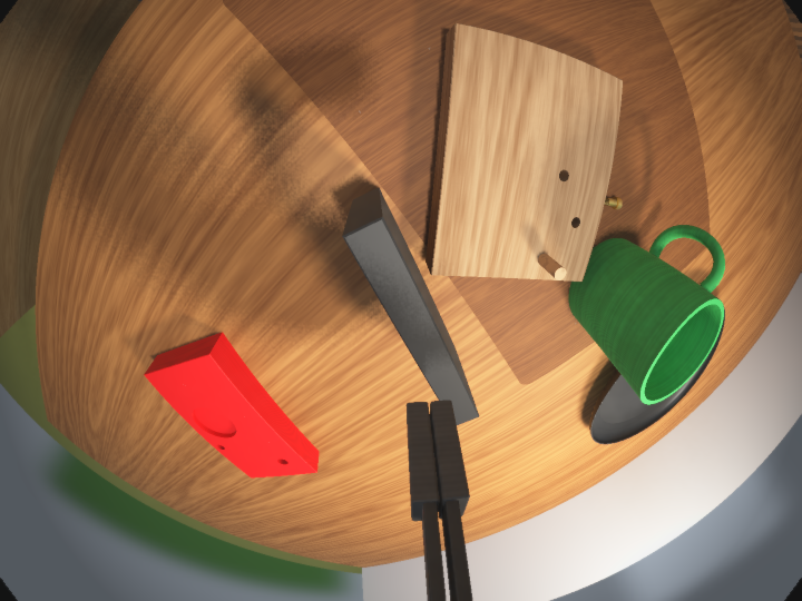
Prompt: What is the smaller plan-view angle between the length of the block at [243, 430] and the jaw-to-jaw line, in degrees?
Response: about 75 degrees

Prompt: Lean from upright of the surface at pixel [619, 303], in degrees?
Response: about 1 degree

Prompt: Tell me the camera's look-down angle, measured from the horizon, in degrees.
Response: about 59 degrees

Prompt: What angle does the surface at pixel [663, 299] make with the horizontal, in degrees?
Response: about 90 degrees

